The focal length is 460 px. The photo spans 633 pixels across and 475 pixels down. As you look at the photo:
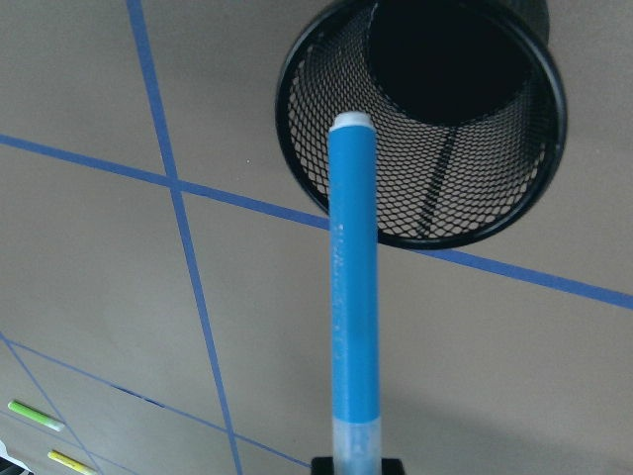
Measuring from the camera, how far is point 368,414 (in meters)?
0.138

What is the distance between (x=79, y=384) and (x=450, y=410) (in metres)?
0.585

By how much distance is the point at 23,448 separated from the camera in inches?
47.71

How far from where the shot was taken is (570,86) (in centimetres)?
20.7

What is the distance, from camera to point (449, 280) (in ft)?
1.005

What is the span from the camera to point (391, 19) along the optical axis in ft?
0.706

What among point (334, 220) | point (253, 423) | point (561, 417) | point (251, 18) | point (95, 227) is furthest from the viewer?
point (253, 423)

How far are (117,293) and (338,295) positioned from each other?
1.346 feet

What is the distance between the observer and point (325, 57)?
0.573 ft

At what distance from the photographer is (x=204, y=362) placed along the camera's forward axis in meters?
0.511

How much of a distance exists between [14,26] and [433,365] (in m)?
0.390

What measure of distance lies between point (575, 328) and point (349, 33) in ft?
0.764

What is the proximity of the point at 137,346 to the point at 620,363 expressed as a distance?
0.485 m

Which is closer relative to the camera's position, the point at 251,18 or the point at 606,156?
the point at 606,156

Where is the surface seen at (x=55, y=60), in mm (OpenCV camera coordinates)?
(-177, -119, 309)

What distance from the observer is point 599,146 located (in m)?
0.219

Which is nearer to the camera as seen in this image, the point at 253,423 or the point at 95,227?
the point at 95,227

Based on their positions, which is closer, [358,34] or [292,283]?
[358,34]

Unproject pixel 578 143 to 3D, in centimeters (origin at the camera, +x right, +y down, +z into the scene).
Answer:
(12.7, -4.5, 22.2)

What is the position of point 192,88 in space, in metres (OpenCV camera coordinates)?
(-0.077, -0.091, 0.283)

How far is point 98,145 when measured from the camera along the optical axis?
347mm

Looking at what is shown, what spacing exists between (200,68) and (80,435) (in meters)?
0.908

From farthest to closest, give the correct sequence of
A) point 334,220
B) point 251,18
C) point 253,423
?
point 253,423 → point 251,18 → point 334,220
